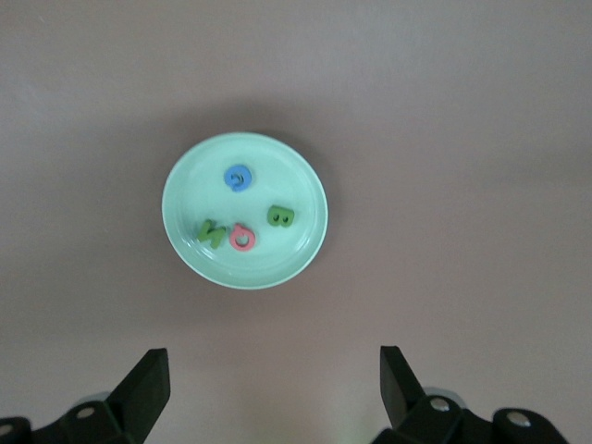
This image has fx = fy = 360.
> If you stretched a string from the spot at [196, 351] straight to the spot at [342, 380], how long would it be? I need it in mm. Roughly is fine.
Approx. 227 mm.
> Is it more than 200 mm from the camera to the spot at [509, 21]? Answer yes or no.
Yes.
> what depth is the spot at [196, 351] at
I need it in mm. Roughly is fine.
Approx. 531 mm.
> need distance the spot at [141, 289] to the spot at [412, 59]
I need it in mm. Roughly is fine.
Approx. 448 mm.
